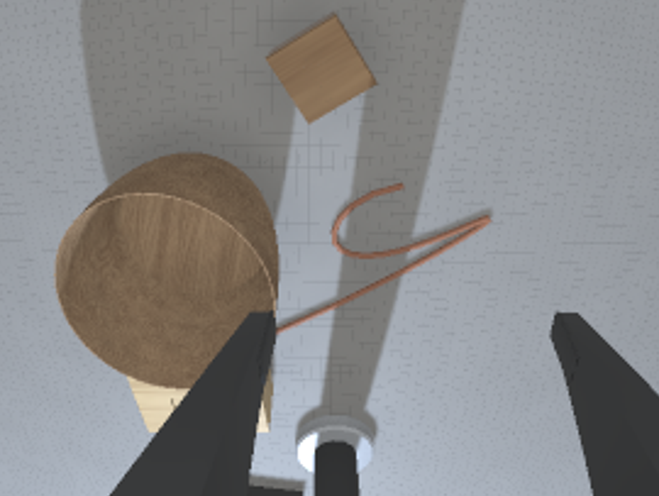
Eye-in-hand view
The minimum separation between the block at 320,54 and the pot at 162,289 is 6.7 cm.
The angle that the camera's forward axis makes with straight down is 28°.
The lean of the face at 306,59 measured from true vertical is 90°.
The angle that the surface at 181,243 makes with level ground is 0°.
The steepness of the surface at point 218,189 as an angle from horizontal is 87°.
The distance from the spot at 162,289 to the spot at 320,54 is 26.0 cm.
